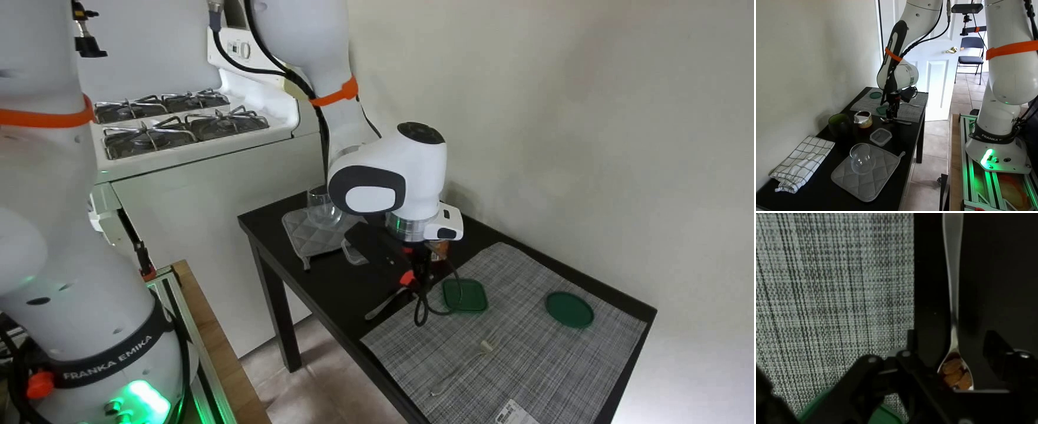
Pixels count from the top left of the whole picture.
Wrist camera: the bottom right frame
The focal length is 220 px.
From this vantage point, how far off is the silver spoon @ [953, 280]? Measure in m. 0.159 m
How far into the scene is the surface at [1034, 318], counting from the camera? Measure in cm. 17.3 cm
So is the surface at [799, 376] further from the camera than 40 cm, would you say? no
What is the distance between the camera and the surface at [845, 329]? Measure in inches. 6.8 in
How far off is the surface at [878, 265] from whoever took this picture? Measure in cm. 15.4 cm
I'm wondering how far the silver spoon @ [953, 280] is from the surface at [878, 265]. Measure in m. 0.057 m
